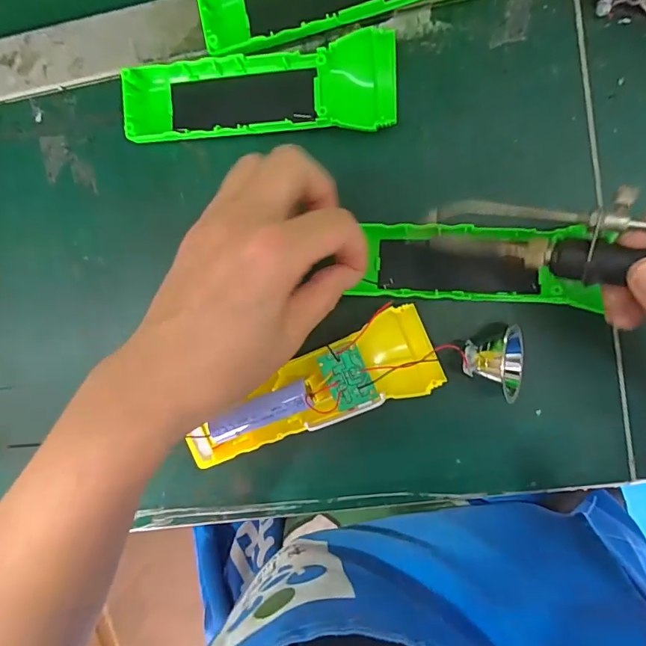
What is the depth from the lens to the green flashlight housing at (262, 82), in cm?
26.4
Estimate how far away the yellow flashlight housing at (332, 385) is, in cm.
27.1
